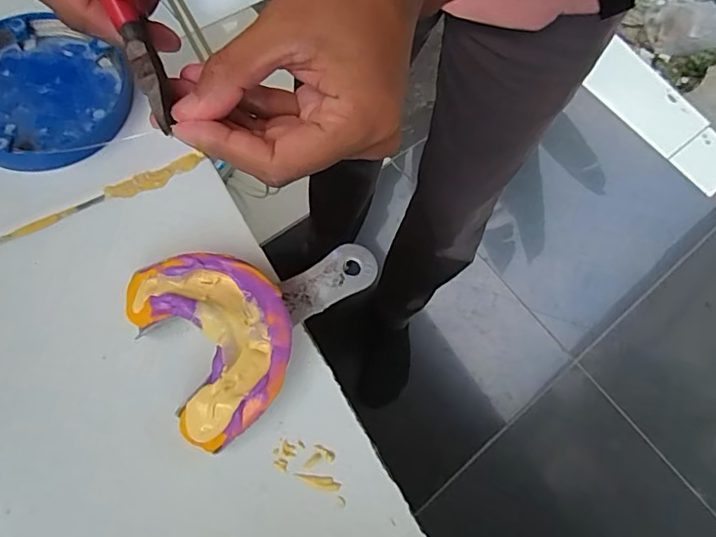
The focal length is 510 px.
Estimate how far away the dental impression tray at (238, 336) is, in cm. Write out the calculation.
Edge pixels: (128, 282), (373, 282)
Physical size ≈ 9.5 cm
Size in the image = 373 − 128 = 245 px
Distance from the camera = focal length × physical size ÷ size in the image = 510 × 9.5 ÷ 245 = 19.8 cm
